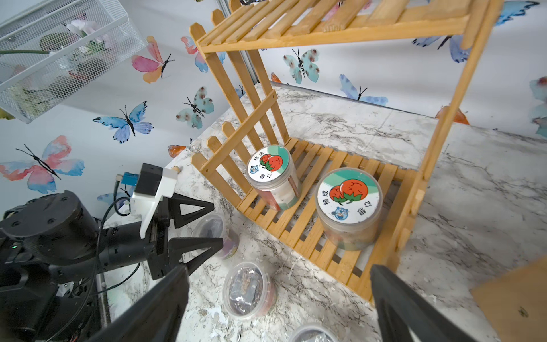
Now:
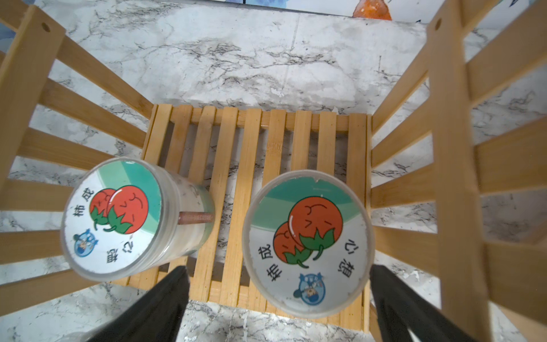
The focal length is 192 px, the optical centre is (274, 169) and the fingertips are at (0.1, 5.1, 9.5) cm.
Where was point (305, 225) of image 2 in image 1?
[348, 189]
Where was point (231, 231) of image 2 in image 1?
[305, 208]
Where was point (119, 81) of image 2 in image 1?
[282, 121]
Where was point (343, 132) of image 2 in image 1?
[399, 179]
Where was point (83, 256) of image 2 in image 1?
[251, 173]
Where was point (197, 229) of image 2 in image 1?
[291, 192]
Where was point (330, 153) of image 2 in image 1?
[385, 187]
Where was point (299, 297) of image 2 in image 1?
[333, 214]
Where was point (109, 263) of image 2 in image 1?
[260, 178]
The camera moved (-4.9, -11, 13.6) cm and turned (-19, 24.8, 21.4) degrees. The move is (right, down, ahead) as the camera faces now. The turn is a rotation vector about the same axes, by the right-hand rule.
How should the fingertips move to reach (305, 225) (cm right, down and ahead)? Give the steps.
Match in image 1: (348, 189)
Lens distortion: small
With the camera's turn undone = (348, 189) rotated by (19, -24.8, -21.4) degrees = (254, 113)
Parallax in y = 113 - 225 = -112 px
Pixels from centre = 113 - 169 = -56 px
Depth = (focal length * move down - pixels from centre * move ahead) / parallax = (192 * (-11) - (-56) * 13.6) / (-112) = (-2112 - (-761.6)) / (-112) = -1350.4 / (-112) = 12.1 cm
Right of the camera ~ 2.0 cm
Down from the camera ~ 3.3 cm
Offset = (right, down, depth) - fingertips = (2.0, 3.3, 12.1) - (0.1, 5.1, 9.5) = (1.9, -1.8, 2.6) cm
If I closed now, would that point be between the fingertips? no
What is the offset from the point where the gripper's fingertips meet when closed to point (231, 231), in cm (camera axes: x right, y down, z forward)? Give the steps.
Match in image 1: (305, 208)
Lens distortion: small
With the camera's turn undone = (305, 208) rotated by (19, -24.8, -21.4) degrees = (222, 146)
Parallax in y = 146 - 231 = -85 px
Pixels from centre = 146 - 169 = -23 px
Depth = (focal length * move down - pixels from centre * move ahead) / parallax = (192 * (-11) - (-23) * 13.6) / (-85) = (-2112 - (-312.8)) / (-85) = -1799.2 / (-85) = 21.2 cm
Right of the camera ~ -4.8 cm
Down from the camera ~ 6.4 cm
Offset = (right, down, depth) - fingertips = (-4.8, 6.4, 21.2) - (0.1, 5.1, 9.5) = (-4.9, 1.3, 11.7) cm
If I closed now, would that point be between the fingertips? no
